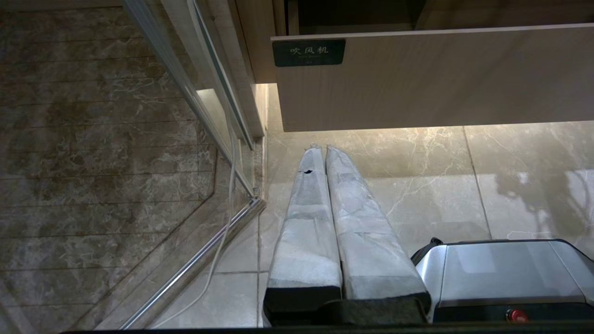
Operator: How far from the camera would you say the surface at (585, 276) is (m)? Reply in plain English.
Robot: In camera coordinates, the surface at (585, 276) has a depth of 0.480 m.
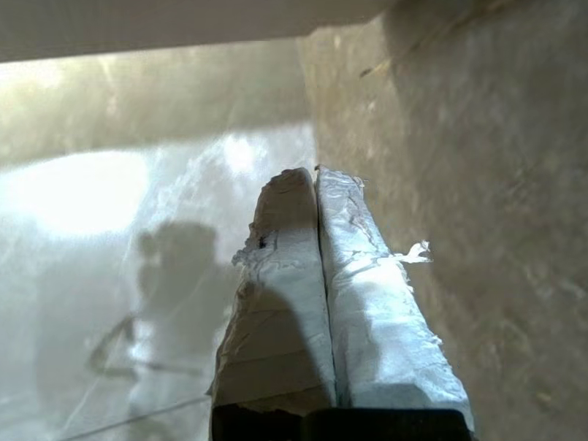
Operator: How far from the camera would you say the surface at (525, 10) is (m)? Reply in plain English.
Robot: In camera coordinates, the surface at (525, 10) has a depth of 0.291 m.
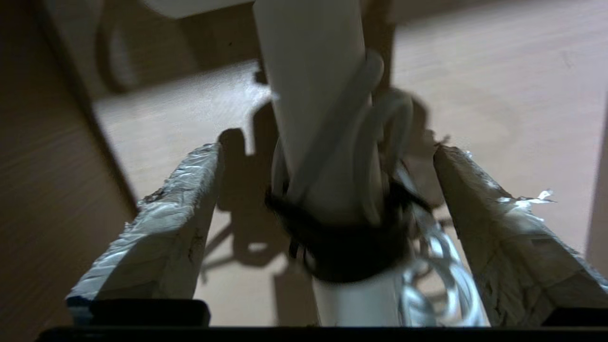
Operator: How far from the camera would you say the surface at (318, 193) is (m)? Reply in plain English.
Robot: In camera coordinates, the surface at (318, 193) has a depth of 0.108 m.
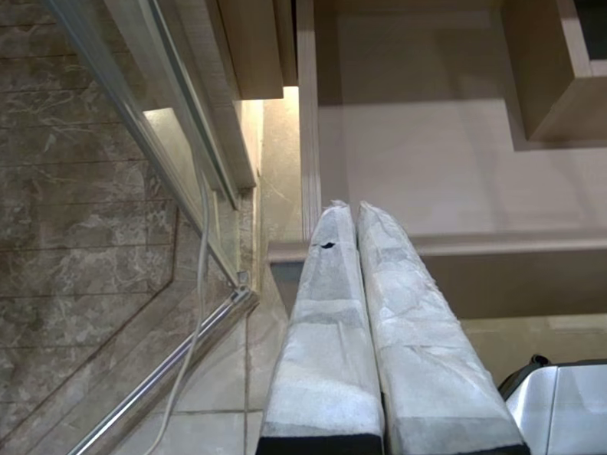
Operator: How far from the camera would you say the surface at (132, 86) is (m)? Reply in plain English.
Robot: In camera coordinates, the surface at (132, 86) has a depth of 0.334 m.
